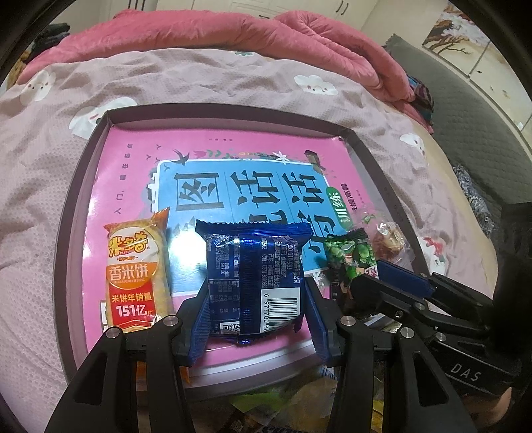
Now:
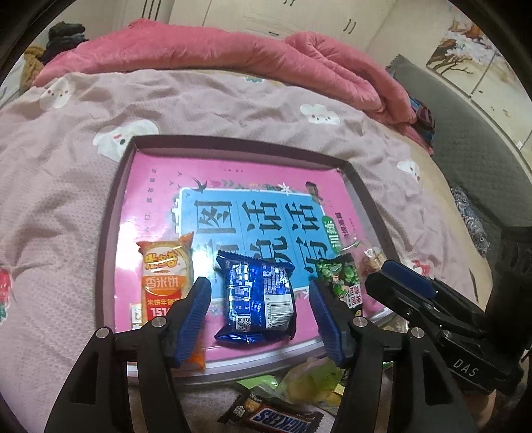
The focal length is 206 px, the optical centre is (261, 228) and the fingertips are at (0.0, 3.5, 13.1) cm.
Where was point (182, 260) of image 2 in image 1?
[153, 242]
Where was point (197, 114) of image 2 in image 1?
[181, 87]
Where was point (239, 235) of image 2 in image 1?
[228, 211]
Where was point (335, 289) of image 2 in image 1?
[349, 272]
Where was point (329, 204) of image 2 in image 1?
[333, 174]
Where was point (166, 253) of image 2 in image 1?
[133, 235]
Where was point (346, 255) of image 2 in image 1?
[359, 231]
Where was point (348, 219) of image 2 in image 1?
[356, 191]
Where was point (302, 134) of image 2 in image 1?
[298, 103]
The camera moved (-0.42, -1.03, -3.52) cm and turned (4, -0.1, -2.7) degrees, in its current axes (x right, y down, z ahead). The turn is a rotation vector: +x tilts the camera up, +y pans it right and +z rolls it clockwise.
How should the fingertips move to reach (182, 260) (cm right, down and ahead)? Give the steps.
In image 1: (153, 242)
Lens distortion: too large to triangulate
Depth by eye: about 13.8 cm
Right of the camera: about -5.7 cm
Down from the camera: about 2.3 cm
From the fingertips = (right, down, depth) - fingertips = (-5.7, 2.3, 13.8) - (0.0, 3.5, 13.1) = (-5.7, -1.2, 0.7) cm
Between the fingers? no
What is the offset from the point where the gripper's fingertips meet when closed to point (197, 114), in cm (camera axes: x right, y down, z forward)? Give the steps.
In image 1: (181, 87)
Lens distortion: too large to triangulate
Depth by eye: about 26.2 cm
Right of the camera: about -9.7 cm
Down from the camera: about -17.0 cm
From the fingertips = (right, down, depth) - fingertips = (-9.7, -17.0, 26.2) - (0.0, 3.5, 13.1) = (-9.7, -20.5, 13.1) cm
Between the fingers? no
